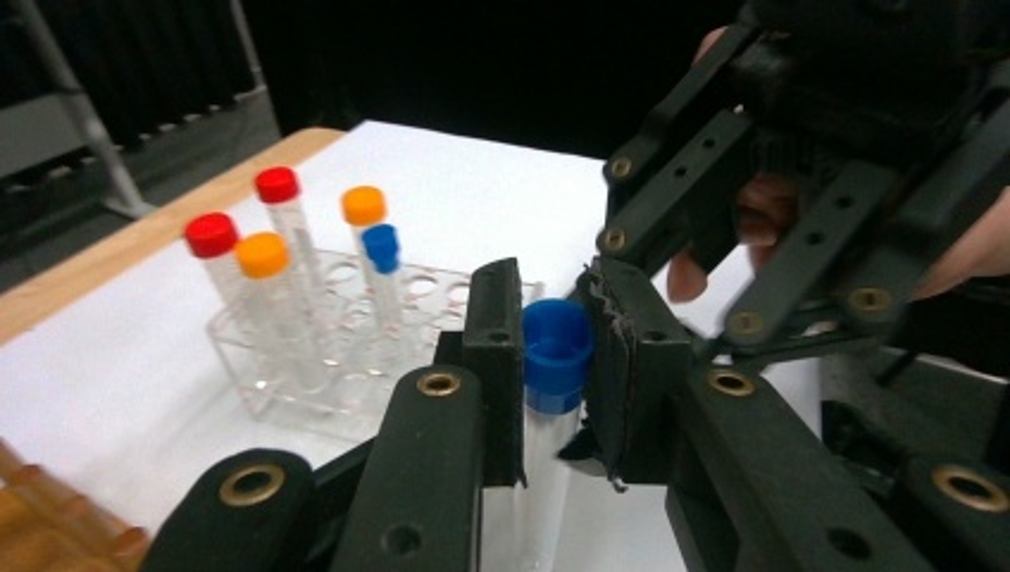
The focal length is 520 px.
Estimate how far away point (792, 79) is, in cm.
12.6
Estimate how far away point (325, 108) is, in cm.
150.6
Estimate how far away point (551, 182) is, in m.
0.508
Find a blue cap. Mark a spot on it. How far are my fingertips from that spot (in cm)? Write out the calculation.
Where the fingertips would meet: at (549, 321), depth ≈ 11.4 cm
Blue cap: at (556, 320), depth ≈ 9.1 cm
Ahead = object depth − fingertip depth = 9.1 − 11.4 = -2.3 cm
Right of the fingertips ≈ -0.1 cm
Down from the fingertips ≈ -0.2 cm
Distance = √(ahead² + right² + down²) = √((-2.3)² + (-0.1)² + (-0.2)²) = 2.3 cm
